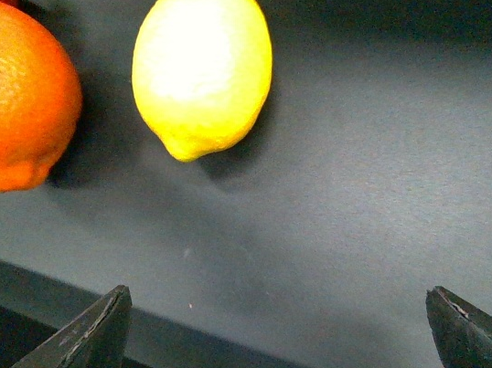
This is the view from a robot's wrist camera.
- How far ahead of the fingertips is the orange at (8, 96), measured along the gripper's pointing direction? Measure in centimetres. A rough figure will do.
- 9 cm
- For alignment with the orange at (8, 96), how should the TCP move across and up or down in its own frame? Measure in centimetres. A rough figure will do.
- left by 11 cm / up by 4 cm
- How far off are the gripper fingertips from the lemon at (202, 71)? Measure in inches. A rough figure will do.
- 4 in
